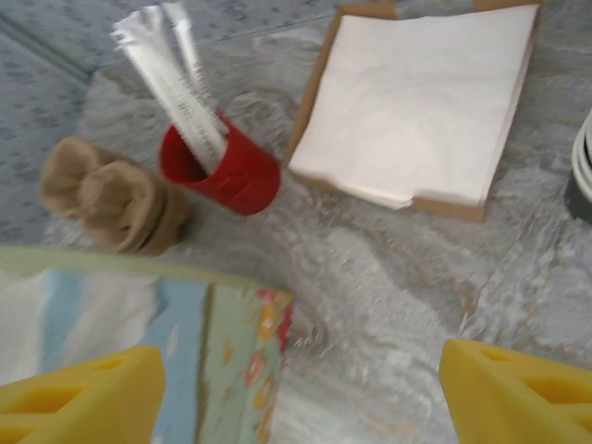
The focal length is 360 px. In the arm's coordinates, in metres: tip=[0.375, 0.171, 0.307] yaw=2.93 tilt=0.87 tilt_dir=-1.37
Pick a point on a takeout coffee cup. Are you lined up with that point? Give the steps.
Takeout coffee cup: pixel (243, 184)
Going straight down, the gripper lands at: (434, 348)
Error right in the image ≈ -0.169 m
Error up in the image ≈ 0.176 m
Image right, in the arm's axes = (cos(yaw), sin(yaw)) = (cos(2.93), sin(2.93)) = (-0.978, 0.210)
Image up, in the arm's axes = (-sin(yaw), cos(yaw)) = (-0.210, -0.978)
Move = error right × image right + error up × image up = -0.169 × (-0.978, 0.210) + 0.176 × (-0.210, -0.978) = (0.128, -0.208) m
New position = tip + move = (0.375, 0.171) + (0.128, -0.208) = (0.503, -0.037) m
Distance to move = √(0.128² + (-0.208)²) = 0.244 m
Lined up (within 0.02 m)? 0.244 ≥ 0.02, so no
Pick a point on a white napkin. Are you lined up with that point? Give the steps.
White napkin: pixel (418, 94)
Going straight down, the gripper lands at: (434, 348)
Error right in the image ≈ 0.023 m (measured in the arm's xy plane; from this camera angle, the point appears left of the landing spot)
Error up in the image ≈ 0.244 m
Image right, in the arm's axes = (cos(yaw), sin(yaw)) = (cos(2.93), sin(2.93)) = (-0.978, 0.210)
Image up, in the arm's axes = (-sin(yaw), cos(yaw)) = (-0.210, -0.978)
Move = error right × image right + error up × image up = 0.023 × (-0.978, 0.210) + 0.244 × (-0.210, -0.978) = (-0.074, -0.234) m
New position = tip + move = (0.375, 0.171) + (-0.074, -0.234) = (0.301, -0.063) m
Distance to move = √((-0.074)² + (-0.234)²) = 0.245 m
Lined up (within 0.02 m)? 0.245 ≥ 0.02, so no
